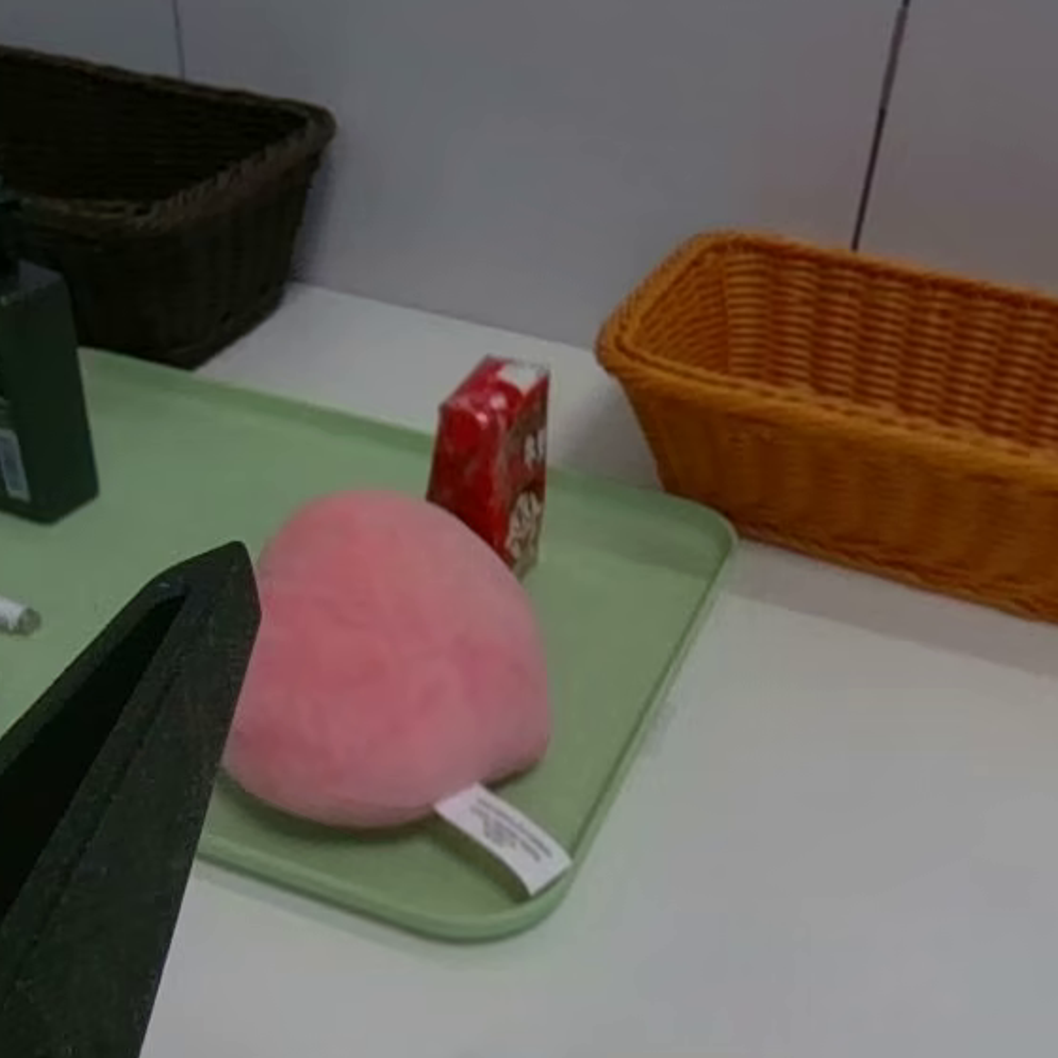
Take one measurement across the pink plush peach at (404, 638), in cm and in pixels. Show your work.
True size ≈ 10.3 cm
Endpoints: (372, 827), (428, 504)
Apparent size = √((428 - 372)² + (827 - 504)²) = 328 px
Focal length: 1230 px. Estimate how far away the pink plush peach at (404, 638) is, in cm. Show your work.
Distance from the camera = focal length × true size / apparent size = 1230 × 10.3 / 328 = 38.6 cm
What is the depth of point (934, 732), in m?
0.463
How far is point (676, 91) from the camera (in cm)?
61.7
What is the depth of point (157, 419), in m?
0.595
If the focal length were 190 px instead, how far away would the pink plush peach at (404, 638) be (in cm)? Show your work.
Distance from the camera = focal length × true size / apparent size = 190 × 10.3 / 328 = 6.0 cm
